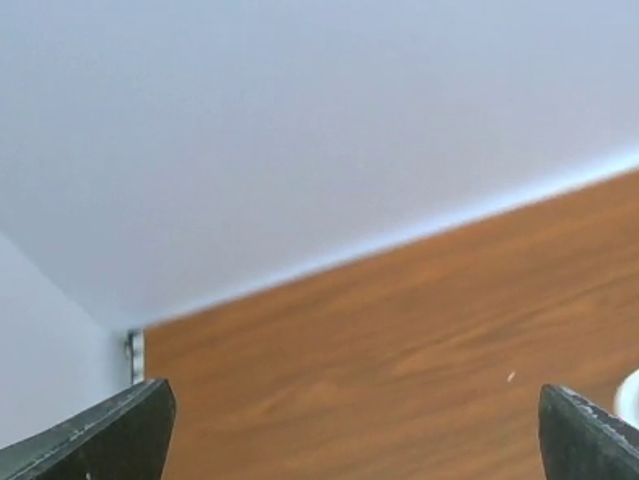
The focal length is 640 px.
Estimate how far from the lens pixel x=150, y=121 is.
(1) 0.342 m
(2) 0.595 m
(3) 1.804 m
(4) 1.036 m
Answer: 2
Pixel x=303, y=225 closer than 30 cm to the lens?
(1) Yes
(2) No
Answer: 2
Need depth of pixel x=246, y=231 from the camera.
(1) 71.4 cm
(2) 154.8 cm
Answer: 1
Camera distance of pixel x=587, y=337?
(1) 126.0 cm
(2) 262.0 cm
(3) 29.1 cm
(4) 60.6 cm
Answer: 4
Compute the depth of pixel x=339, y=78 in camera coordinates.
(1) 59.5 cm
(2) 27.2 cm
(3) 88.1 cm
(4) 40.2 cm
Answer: 1
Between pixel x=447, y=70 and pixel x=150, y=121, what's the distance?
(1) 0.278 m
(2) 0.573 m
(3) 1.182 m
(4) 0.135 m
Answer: 1
